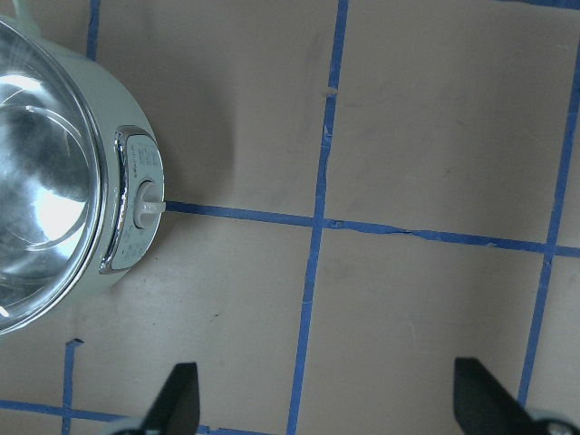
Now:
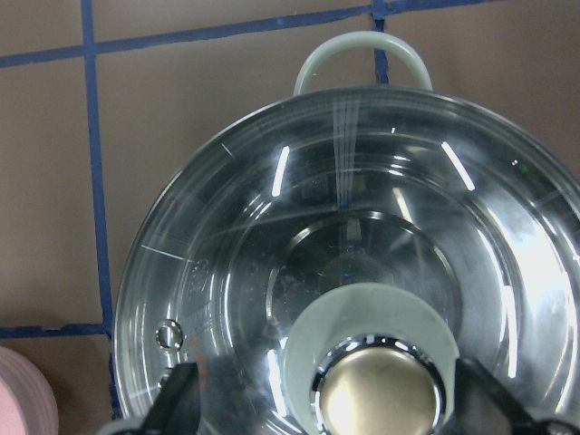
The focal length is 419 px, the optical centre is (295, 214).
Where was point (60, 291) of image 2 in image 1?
out of view
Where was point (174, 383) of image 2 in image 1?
on the gripper
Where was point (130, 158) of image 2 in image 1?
out of view
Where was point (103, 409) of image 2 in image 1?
out of view
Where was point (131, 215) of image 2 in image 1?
out of view
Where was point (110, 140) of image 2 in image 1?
out of view
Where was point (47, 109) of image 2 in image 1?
out of view
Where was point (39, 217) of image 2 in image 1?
out of view
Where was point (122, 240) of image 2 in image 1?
out of view
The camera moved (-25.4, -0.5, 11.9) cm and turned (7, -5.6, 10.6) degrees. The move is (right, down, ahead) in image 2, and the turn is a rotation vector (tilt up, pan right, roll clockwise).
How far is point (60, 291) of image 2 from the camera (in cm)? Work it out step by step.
Match in image 1: out of view, so can't triangulate
Estimated depth ≈ 35.7 cm
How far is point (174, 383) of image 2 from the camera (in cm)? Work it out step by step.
Match in image 1: it moves with the camera, so can't triangulate
Estimated depth ≈ 12.9 cm
